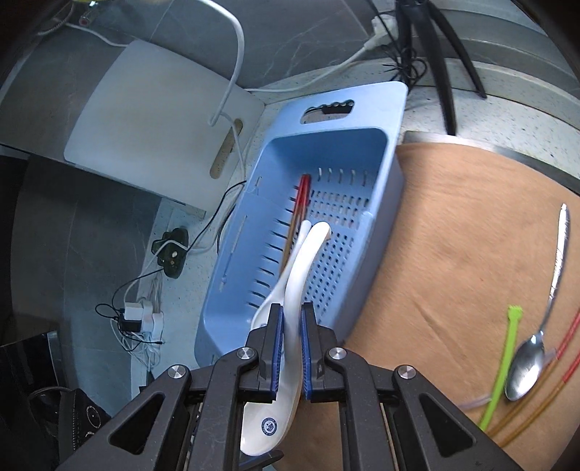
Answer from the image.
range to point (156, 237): 60 cm.
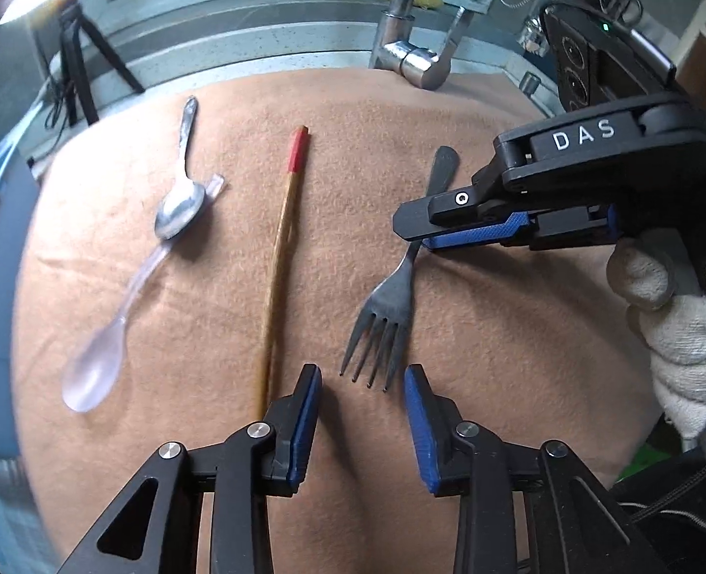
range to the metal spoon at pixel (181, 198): 15 cm.
